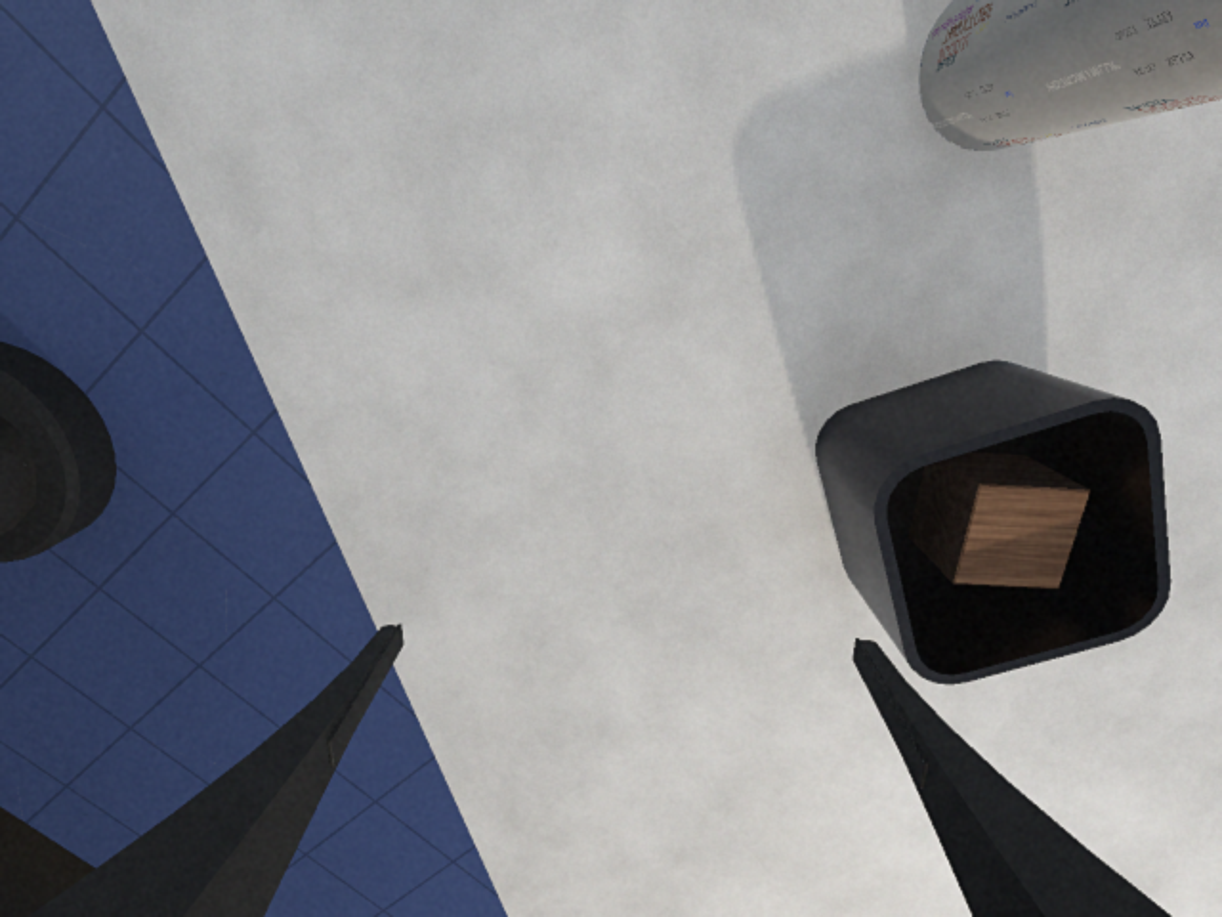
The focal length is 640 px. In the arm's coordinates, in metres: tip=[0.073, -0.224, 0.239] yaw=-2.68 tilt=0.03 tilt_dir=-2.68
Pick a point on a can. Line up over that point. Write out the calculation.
Can: pixel (1064, 65)
Going straight down, the gripper lands at: (617, 405)
Gap right in the picture: about 0.106 m
Gap up in the picture: about 0.106 m
Picture right, in the arm's axes = (cos(yaw), sin(yaw)) = (cos(-2.68), sin(-2.68)) = (-0.895, -0.445)
Picture up, in the arm's axes = (-sin(yaw), cos(yaw)) = (0.445, -0.895)
Move = gap right * picture right + gap up * picture up = 0.106 * (-0.895, -0.445) + 0.106 * (0.445, -0.895) = (-0.048, -0.142) m
Goal = tip + move = (0.073, -0.224) + (-0.048, -0.142) = (0.025, -0.366) m
Distance to move = sqrt((-0.048)^2 + (-0.142)^2) = 0.150 m
Already lined up (within 0.02 m)? 0.150 >= 0.02, so no
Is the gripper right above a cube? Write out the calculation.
Cube: pixel (997, 520)
Going straight down, the gripper lands at: (617, 405)
Gap right in the picture: about 0.137 m
Gap up in the picture: about -0.029 m
Picture right, in the arm's axes = (cos(yaw), sin(yaw)) = (cos(-2.68), sin(-2.68)) = (-0.895, -0.445)
Picture up, in the arm's axes = (-sin(yaw), cos(yaw)) = (0.445, -0.895)
Move = gap right * picture right + gap up * picture up = 0.137 * (-0.895, -0.445) + (-0.029) * (0.445, -0.895) = (-0.136, -0.035) m
Goal = tip + move = (0.073, -0.224) + (-0.136, -0.035) = (-0.063, -0.259) m
Distance to move = sqrt((-0.136)^2 + (-0.035)^2) = 0.140 m
Lined up (within 0.02 m)? 0.140 >= 0.02, so no
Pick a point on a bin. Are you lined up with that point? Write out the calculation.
Bin: pixel (993, 618)
Going straight down, the gripper lands at: (617, 405)
Gap right in the picture: about 0.147 m
Gap up in the picture: about -0.072 m
Picture right, in the arm's axes = (cos(yaw), sin(yaw)) = (cos(-2.68), sin(-2.68)) = (-0.895, -0.445)
Picture up, in the arm's axes = (-sin(yaw), cos(yaw)) = (0.445, -0.895)
Move = gap right * picture right + gap up * picture up = 0.147 * (-0.895, -0.445) + (-0.072) * (0.445, -0.895) = (-0.164, -0.001) m
Goal = tip + move = (0.073, -0.224) + (-0.164, -0.001) = (-0.091, -0.225) m
Distance to move = sqrt((-0.164)^2 + (-0.001)^2) = 0.164 m
Lined up (within 0.02 m)? 0.164 >= 0.02, so no
